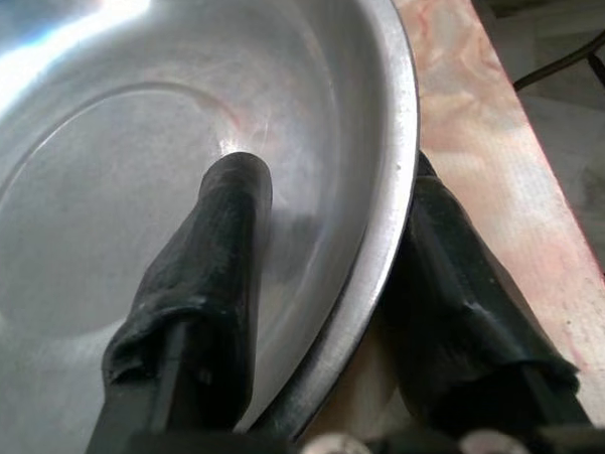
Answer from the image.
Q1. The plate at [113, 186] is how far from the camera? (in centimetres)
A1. 12.7

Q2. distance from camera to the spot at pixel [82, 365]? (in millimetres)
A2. 101

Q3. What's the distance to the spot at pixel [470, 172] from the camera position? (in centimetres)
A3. 10.1

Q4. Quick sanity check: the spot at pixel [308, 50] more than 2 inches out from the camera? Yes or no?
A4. yes

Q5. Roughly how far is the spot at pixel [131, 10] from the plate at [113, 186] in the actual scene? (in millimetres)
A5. 69

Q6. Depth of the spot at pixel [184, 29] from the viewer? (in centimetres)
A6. 13.7

